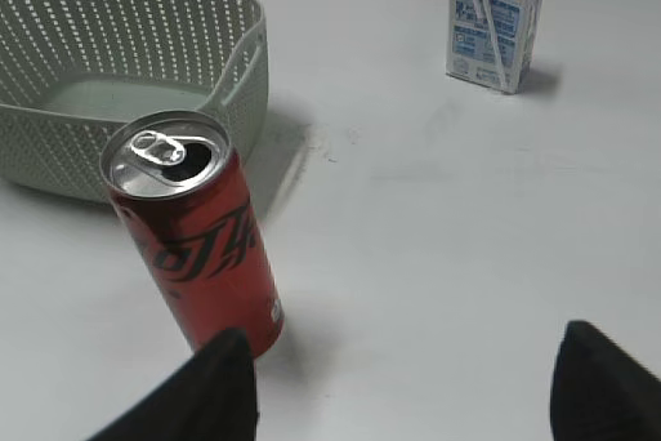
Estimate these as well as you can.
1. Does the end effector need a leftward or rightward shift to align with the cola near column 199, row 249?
The answer is left.
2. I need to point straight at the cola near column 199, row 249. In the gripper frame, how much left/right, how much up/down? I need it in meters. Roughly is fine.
The gripper should go 0.09 m to the left and 0.05 m down.
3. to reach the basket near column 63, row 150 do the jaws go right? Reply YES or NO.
NO
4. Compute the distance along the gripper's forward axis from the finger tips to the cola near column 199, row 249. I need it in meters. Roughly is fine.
That'd be 0.16 m.
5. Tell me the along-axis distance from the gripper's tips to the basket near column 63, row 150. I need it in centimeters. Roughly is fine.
Still 28 cm.
